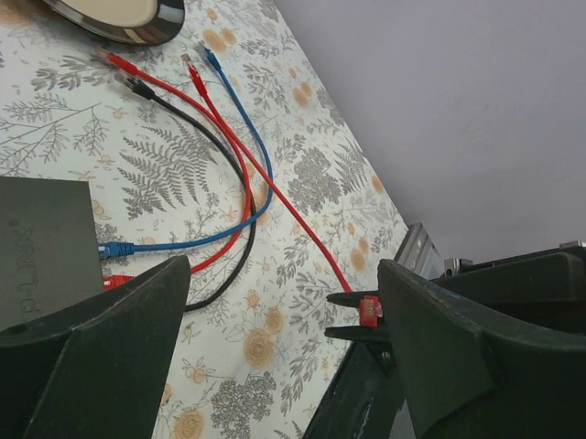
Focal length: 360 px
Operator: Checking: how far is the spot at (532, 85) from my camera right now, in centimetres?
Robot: 59.7 centimetres.
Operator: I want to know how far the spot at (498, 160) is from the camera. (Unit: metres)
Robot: 0.672 metres.
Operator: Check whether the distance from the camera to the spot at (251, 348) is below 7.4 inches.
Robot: No.
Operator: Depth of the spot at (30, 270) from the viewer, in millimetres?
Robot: 249 millimetres.
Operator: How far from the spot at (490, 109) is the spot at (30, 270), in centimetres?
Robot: 71.6 centimetres.
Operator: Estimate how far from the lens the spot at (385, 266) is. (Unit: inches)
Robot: 5.4 inches.
